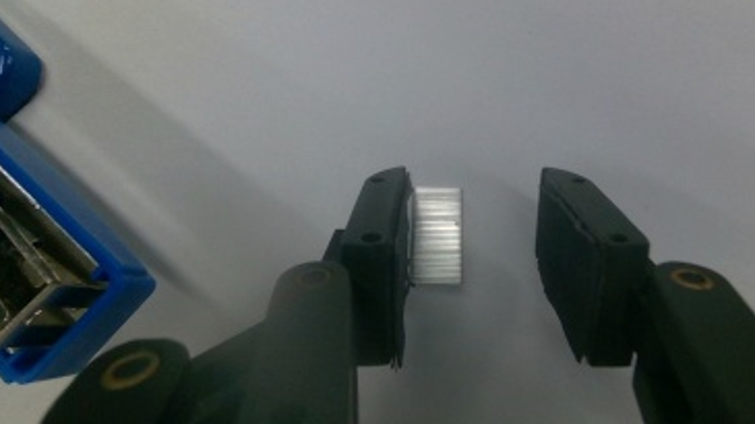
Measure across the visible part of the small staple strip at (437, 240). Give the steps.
Physical span ≈ 2.5 cm
Edges: (437, 187), (437, 284)
Span in the image = 284 − 187 = 97 px
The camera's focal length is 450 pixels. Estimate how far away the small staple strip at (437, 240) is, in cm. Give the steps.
Depth = focal length × physical span / span in the image = 450 × 2.5 / 97 = 11.6 cm
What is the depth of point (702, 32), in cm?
13.2
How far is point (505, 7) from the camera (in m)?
0.136
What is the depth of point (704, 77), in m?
0.128
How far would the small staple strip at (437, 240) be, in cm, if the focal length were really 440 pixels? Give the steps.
Depth = focal length × physical span / span in the image = 440 × 2.5 / 97 = 11.3 cm
